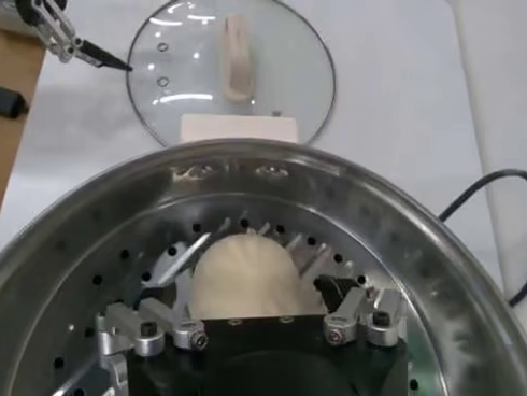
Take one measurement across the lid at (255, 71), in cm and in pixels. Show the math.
Physical span ≈ 27.8 cm
Edge pixels: (127, 73), (333, 70)
Span in the image = sqrt((333 - 127)^2 + (73 - 70)^2) = 206 px
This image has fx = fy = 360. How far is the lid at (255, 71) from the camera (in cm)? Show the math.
Depth = focal length * physical span / span in the image = 360 * 27.8 / 206 = 48.6 cm
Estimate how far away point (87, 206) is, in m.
0.227
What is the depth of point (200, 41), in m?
0.480
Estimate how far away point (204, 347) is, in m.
0.147
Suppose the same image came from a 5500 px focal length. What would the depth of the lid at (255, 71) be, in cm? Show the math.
Depth = focal length * physical span / span in the image = 5500 * 27.8 / 206 = 742.2 cm
